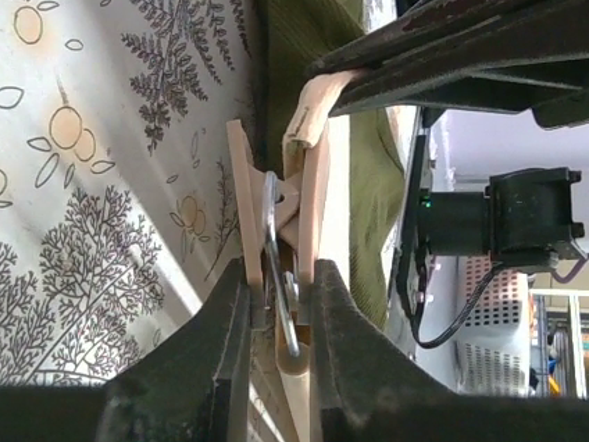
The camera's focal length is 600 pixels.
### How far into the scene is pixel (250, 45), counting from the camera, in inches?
9.4

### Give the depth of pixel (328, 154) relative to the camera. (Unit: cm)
15.8

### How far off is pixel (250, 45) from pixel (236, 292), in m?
0.149

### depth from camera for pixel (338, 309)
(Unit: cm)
10.7

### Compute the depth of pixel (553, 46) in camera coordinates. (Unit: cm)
13.9

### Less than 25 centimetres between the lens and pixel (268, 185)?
yes

